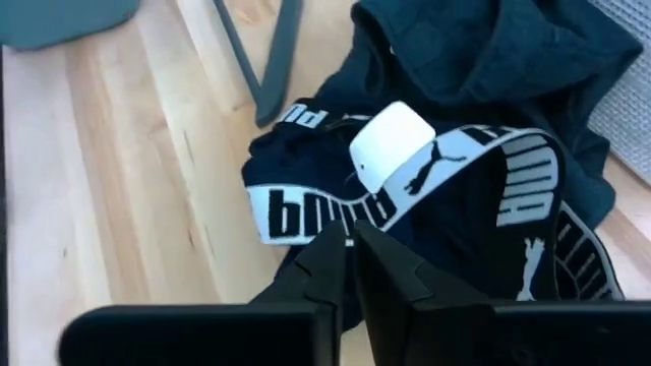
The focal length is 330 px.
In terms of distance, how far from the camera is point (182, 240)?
23.7cm

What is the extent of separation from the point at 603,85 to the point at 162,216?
0.299 meters

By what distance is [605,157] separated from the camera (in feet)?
0.739

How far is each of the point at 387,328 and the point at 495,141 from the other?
116mm

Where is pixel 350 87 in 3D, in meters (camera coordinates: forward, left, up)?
(0.250, -0.020, 0.071)

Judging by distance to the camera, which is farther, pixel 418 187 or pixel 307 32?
pixel 307 32

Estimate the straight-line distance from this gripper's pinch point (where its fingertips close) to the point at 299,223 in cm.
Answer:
5.5

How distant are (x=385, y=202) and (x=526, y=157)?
2.78 inches

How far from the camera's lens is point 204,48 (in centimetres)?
31.6

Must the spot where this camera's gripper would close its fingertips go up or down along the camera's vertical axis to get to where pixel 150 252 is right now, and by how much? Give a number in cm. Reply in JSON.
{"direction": "down", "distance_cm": 3.2}

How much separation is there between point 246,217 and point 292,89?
4.59 inches

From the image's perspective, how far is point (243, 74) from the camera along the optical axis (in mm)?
296

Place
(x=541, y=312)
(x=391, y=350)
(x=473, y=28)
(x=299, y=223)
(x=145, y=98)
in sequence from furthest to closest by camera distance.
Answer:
1. (x=145, y=98)
2. (x=473, y=28)
3. (x=299, y=223)
4. (x=391, y=350)
5. (x=541, y=312)

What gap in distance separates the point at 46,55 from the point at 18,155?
0.119 metres

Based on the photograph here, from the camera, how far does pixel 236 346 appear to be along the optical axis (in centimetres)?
3.4

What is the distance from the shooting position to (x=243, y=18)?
0.327 meters

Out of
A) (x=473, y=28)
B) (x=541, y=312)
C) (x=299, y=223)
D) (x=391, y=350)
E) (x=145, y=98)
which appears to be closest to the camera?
(x=541, y=312)

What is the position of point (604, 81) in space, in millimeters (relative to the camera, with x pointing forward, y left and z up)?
(186, -160, 57)

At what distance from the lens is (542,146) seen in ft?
0.494

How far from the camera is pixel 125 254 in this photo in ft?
0.776

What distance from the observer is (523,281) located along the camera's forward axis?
0.530ft

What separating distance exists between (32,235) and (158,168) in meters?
0.105

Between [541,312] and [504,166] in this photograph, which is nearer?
[541,312]

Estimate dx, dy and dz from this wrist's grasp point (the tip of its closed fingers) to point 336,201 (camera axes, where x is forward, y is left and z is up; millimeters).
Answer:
(69, 4, 8)

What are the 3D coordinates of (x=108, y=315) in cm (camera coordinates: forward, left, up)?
(3.4, 2.2, -1.4)

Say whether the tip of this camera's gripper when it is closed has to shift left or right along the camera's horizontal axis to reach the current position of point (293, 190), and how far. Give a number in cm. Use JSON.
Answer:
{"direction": "left", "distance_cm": 2.6}
